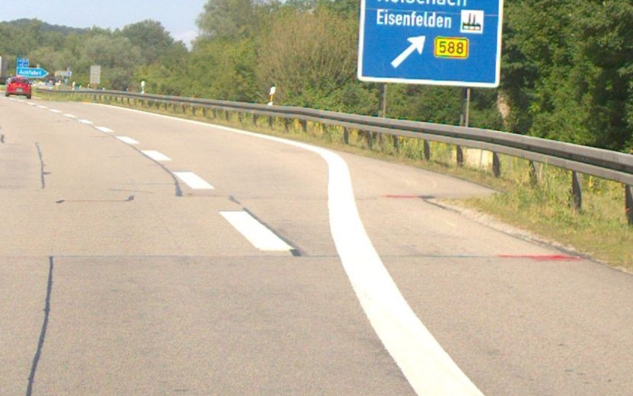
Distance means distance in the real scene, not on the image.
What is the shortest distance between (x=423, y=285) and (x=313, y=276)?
2.97 ft

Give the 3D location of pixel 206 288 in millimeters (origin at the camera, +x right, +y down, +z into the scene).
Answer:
(-782, 635, 18440)

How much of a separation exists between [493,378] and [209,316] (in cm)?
353

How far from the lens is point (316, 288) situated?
18.5 metres

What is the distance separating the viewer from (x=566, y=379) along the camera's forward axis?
13233 millimetres

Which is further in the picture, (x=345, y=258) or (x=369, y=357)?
(x=345, y=258)

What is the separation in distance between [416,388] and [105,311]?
451cm

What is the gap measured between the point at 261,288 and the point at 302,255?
3.24m

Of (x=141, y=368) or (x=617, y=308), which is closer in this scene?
(x=141, y=368)

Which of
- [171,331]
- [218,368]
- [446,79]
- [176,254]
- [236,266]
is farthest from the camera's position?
[446,79]

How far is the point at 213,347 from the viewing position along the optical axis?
47.8ft

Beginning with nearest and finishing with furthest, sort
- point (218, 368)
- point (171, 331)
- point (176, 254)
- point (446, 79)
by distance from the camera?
point (218, 368) < point (171, 331) < point (176, 254) < point (446, 79)

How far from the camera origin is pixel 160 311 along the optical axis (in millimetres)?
16616

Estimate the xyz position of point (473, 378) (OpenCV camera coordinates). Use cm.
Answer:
(79, 90, 1316)

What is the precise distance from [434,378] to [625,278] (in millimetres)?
6637

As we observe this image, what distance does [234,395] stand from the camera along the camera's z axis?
12531 millimetres

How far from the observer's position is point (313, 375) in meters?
13.3

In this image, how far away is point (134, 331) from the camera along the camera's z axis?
611 inches

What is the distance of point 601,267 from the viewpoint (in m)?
20.6

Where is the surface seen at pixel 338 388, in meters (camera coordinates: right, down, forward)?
(0.10, 0.92, 12.69)

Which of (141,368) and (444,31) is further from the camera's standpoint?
(444,31)

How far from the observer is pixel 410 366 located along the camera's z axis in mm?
13811

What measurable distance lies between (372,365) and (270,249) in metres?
8.67
